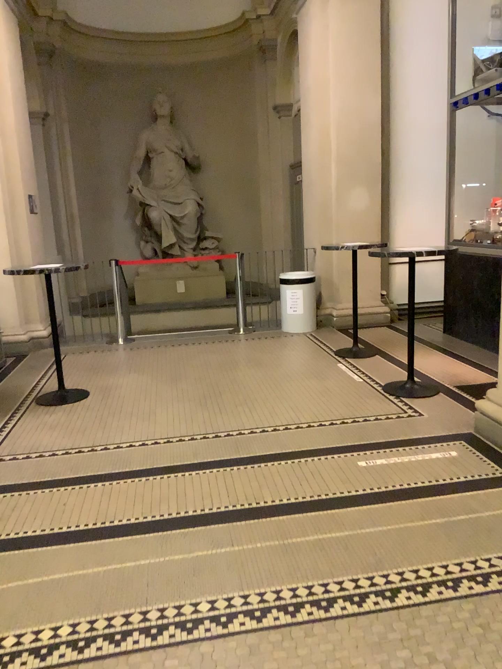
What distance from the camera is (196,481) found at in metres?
3.05

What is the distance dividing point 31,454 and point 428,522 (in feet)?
7.85

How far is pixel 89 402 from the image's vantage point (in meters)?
4.44

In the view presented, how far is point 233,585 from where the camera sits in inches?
84.9

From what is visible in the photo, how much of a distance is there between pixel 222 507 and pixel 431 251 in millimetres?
2570

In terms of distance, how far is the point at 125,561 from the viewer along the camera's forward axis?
92.7 inches

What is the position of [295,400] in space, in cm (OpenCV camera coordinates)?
(35, 56, 429)

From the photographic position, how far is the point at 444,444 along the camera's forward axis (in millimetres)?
3361

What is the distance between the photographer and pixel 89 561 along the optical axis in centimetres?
237

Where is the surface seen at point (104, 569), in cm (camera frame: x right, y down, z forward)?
(-60, 101, 231)

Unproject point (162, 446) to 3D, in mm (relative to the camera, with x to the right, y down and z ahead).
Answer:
(-562, 766, 3551)

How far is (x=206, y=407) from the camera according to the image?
13.8 feet

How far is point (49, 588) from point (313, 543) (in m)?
1.10

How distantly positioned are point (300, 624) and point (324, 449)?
1502 millimetres

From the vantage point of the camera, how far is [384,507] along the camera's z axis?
8.81ft

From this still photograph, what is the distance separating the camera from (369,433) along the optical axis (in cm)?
358

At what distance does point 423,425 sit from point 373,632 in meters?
1.95
